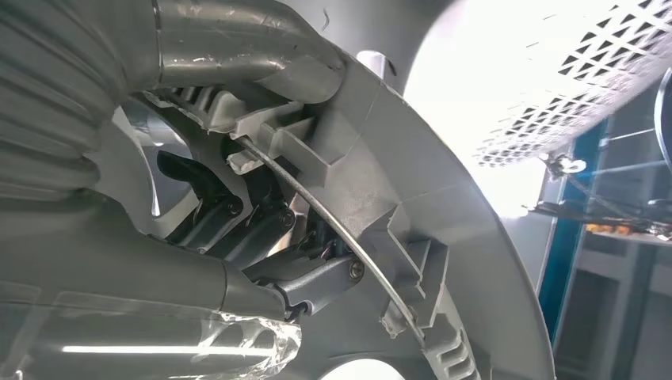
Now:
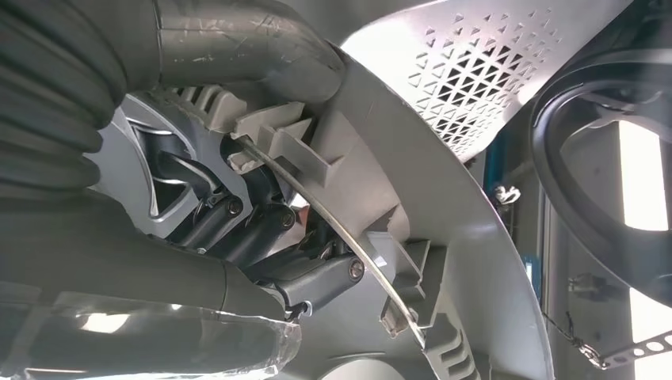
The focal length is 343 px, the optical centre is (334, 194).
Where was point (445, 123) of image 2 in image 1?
[559, 102]
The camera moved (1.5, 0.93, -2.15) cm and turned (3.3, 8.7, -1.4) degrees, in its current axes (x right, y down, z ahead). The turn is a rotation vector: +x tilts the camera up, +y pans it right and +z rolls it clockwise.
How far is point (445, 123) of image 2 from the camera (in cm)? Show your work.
In image 1: (559, 102)
Lens distortion: small
Without the rotation = (559, 102) rotated by (-3.3, -8.7, 1.4) degrees = (490, 134)
Shift in x = 490 − 445 = 45 px
Pixels from centre = 490 − 334 = 156 px
Depth = (focal length × move right − pixels from centre × move ahead) / shift = (343 × 1.5 − 156 × (-2.15)) / 45 = (514.5 − (-335.4)) / 45 = 849.9 / 45 = 18.9 cm
